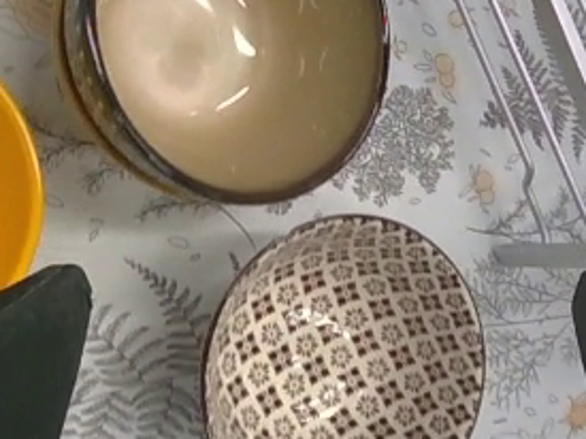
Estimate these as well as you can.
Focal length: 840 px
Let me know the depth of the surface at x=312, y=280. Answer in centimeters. The surface at x=312, y=280 sits about 34.8cm away.
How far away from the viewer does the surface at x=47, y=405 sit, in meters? Approximately 0.136m.
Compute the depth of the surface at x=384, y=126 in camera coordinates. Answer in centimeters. About 38.0cm.
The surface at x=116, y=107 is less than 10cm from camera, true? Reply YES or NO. NO
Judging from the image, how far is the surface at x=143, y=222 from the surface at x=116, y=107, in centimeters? roughly 10.9cm
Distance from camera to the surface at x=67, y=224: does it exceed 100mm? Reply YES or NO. YES
